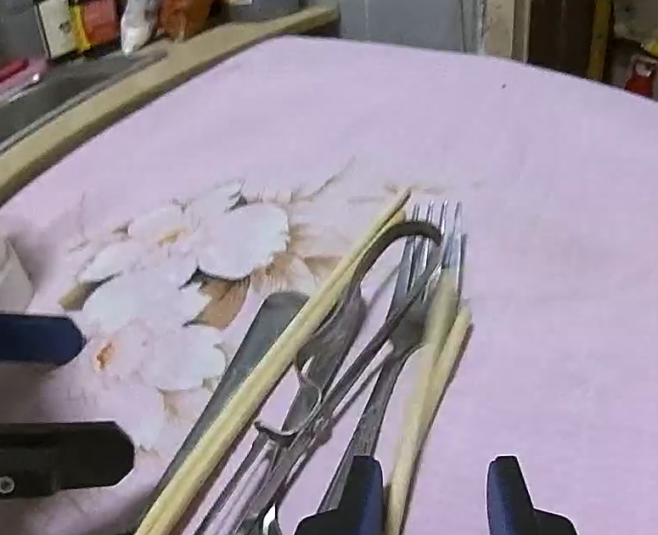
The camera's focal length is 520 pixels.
shallower of the spot at <633, 500> and the spot at <236, 104>: spot at <633, 500>
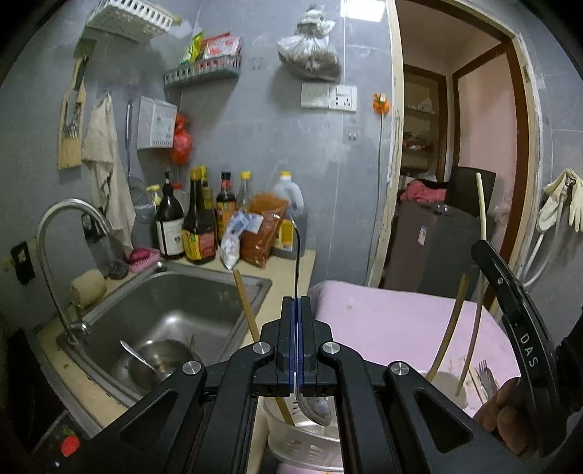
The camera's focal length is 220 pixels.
shallower of the spot at <226, 378> and the spot at <313, 76>: spot at <226, 378>
